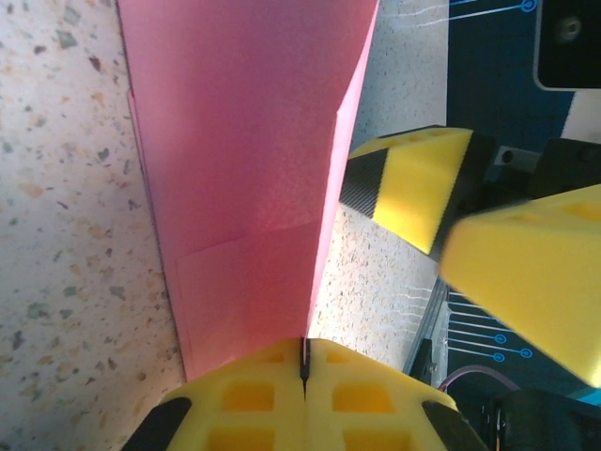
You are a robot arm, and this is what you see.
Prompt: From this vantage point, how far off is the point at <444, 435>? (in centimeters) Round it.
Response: 5cm

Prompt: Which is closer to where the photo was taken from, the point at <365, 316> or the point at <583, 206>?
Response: The point at <583, 206>

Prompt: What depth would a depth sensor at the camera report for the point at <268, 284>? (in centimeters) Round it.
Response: 9cm

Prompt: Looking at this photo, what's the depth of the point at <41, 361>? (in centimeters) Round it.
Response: 6cm

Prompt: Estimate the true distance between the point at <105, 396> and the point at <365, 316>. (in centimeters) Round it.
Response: 17cm

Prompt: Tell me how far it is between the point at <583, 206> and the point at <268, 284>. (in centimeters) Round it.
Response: 7cm

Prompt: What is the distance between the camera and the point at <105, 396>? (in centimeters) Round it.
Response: 7cm

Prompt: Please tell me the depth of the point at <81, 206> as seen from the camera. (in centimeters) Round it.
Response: 7cm

